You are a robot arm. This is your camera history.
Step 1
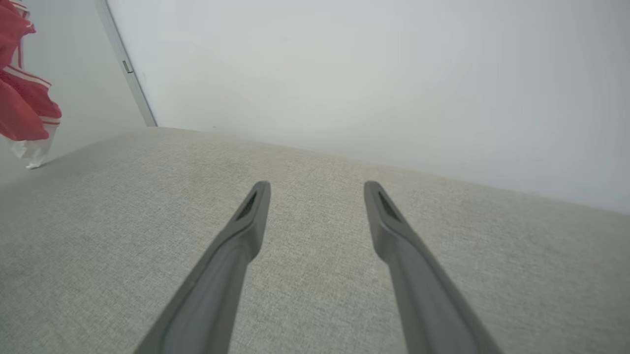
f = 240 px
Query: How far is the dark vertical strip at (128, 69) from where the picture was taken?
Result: Close to 0.711 m.
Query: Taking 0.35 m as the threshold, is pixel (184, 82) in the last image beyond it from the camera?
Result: yes
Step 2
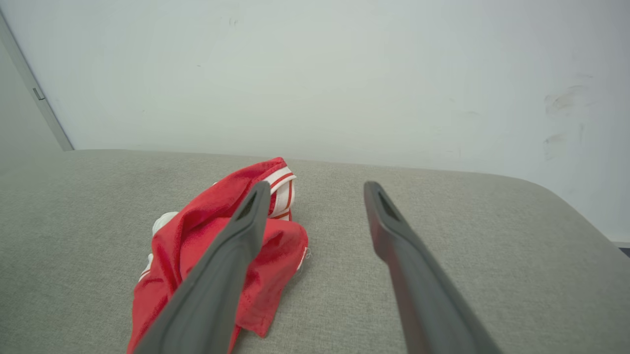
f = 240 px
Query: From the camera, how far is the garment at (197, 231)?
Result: About 0.188 m.
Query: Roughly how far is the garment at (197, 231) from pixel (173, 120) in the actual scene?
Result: 0.599 m
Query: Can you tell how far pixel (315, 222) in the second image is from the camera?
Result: Estimated at 0.310 m.
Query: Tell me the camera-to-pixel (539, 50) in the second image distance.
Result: About 0.459 m from the camera.
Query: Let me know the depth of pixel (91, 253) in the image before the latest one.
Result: About 0.223 m from the camera.
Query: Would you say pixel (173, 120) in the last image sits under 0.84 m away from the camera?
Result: yes
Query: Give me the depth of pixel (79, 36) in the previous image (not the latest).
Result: Its depth is about 0.591 m.
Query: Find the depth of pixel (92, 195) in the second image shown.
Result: Looks like 0.368 m.
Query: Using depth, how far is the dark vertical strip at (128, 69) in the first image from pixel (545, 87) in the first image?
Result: About 1.004 m.
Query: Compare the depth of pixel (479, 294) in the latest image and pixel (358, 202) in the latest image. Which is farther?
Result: I'd go with pixel (358, 202) in the latest image.
